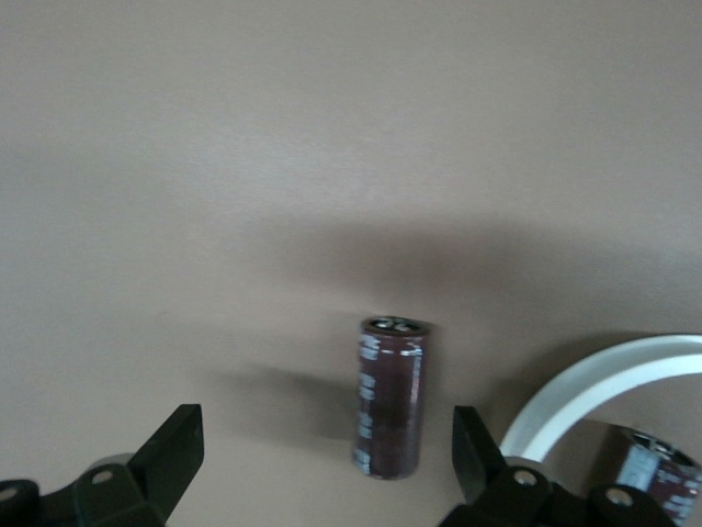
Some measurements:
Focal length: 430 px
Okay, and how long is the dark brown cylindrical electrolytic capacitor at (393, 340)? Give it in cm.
About 6.6 cm.
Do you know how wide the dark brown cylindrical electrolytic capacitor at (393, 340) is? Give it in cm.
About 2.6 cm.
